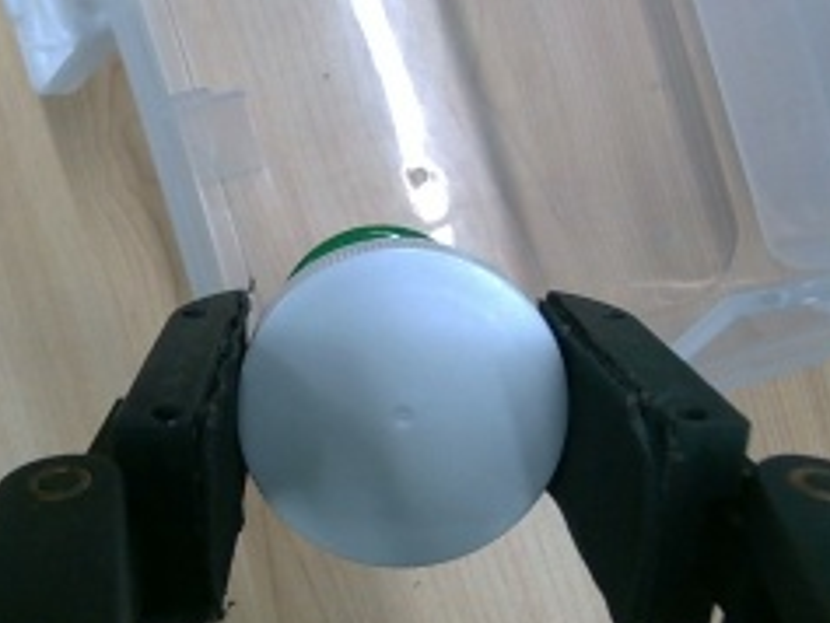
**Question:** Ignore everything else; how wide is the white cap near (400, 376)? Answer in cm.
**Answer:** 3.7

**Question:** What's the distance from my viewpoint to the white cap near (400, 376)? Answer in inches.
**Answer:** 3.3

